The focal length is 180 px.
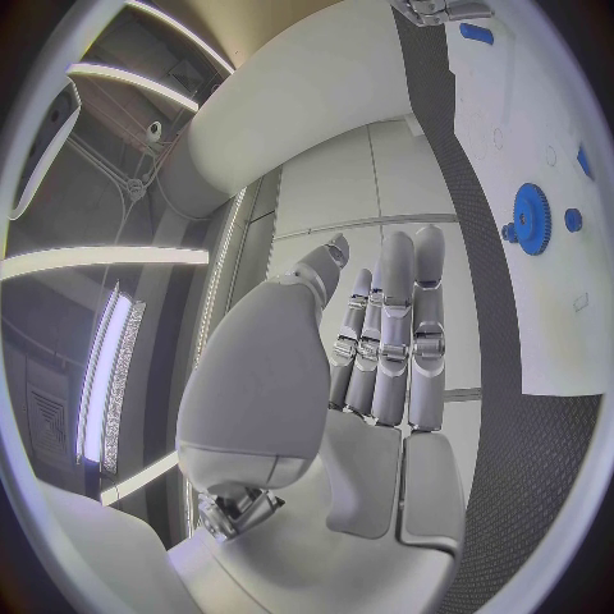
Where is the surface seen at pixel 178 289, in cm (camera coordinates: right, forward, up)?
(-137.0, 149.4, 15.7)

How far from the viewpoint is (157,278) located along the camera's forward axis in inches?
50.51

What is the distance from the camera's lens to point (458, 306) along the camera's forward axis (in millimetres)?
747

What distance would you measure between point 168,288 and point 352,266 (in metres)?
1.754

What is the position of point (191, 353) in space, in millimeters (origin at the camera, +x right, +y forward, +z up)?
(-1023, 1267, -311)

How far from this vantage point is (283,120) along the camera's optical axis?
3.051 feet

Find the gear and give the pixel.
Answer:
[527, 211]

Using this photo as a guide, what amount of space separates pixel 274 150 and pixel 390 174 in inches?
35.28

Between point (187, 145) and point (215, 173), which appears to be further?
point (215, 173)

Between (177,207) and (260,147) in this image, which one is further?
(177,207)

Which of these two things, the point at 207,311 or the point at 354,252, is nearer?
the point at 354,252

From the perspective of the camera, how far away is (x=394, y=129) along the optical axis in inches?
42.55

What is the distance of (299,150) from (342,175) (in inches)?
14.57

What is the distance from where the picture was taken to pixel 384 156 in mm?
1082

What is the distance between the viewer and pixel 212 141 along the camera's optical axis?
0.985 meters

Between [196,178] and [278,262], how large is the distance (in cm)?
105.3

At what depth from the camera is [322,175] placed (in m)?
1.291

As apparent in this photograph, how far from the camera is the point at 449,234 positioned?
82.5cm
